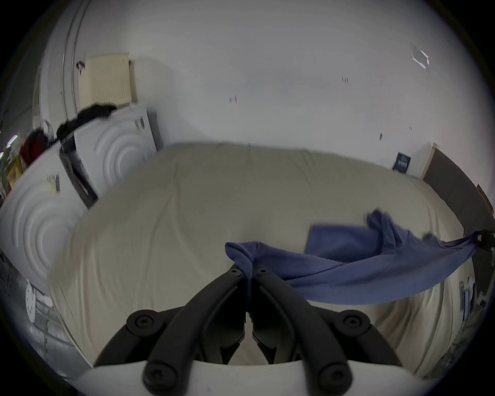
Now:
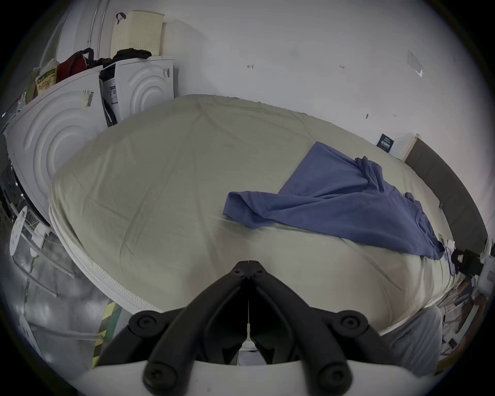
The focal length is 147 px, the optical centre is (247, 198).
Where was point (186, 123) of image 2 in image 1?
[148, 226]
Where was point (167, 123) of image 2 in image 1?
[130, 223]
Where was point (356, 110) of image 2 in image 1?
[366, 131]
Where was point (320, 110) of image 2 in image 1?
[323, 140]
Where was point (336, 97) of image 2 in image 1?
[340, 120]
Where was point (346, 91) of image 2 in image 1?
[351, 109]
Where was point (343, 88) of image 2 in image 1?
[347, 107]
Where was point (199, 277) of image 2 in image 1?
out of view
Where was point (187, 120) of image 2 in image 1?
[150, 219]
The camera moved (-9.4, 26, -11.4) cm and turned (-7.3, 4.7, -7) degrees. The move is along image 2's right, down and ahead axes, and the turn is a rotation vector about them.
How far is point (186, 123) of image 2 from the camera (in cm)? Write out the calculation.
In image 1: (148, 226)
Lens distortion: too large to triangulate
Estimated depth: about 43.8 cm
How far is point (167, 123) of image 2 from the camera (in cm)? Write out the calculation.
In image 1: (130, 223)
Lens distortion: too large to triangulate
Estimated depth: about 43.3 cm
